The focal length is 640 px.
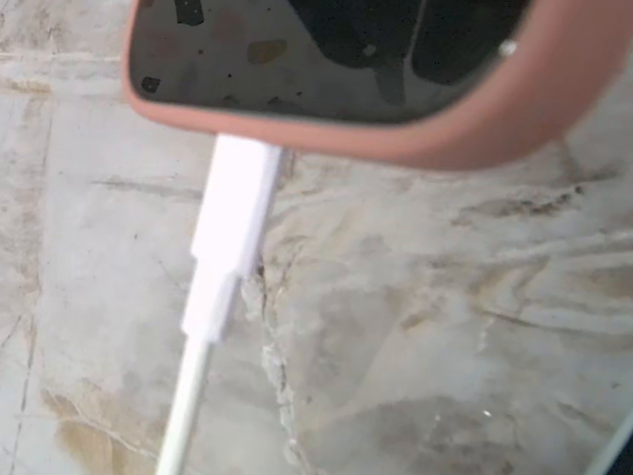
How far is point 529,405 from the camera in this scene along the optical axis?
183 millimetres

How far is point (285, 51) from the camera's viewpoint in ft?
0.231

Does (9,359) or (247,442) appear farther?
(9,359)

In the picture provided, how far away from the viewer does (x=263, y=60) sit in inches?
2.85

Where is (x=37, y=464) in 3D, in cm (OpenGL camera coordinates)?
(-9.2, -7.1, -19.9)

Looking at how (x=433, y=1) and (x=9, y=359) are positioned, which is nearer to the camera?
(x=433, y=1)

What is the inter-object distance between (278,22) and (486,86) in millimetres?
27

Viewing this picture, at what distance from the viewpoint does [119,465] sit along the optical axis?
19.4 centimetres

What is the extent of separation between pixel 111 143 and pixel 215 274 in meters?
0.185

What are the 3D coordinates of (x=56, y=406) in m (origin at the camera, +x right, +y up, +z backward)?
(-0.088, -0.055, -0.206)

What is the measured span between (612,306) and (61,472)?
0.529 ft

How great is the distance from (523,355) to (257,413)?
7.1 centimetres

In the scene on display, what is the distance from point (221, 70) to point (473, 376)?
0.430 feet

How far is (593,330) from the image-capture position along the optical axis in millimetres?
187

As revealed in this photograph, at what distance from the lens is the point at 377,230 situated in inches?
8.18

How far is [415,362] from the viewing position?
0.627 ft

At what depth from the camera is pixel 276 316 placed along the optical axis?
20.3 centimetres

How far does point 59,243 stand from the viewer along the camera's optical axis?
232 millimetres

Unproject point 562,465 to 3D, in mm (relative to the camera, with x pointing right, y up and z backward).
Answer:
(53, -50, -177)

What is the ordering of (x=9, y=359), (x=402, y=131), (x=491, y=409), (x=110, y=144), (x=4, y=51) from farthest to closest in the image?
(x=4, y=51)
(x=110, y=144)
(x=9, y=359)
(x=491, y=409)
(x=402, y=131)

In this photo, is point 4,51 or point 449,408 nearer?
point 449,408

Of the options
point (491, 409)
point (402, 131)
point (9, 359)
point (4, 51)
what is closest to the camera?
point (402, 131)

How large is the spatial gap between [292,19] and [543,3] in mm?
27
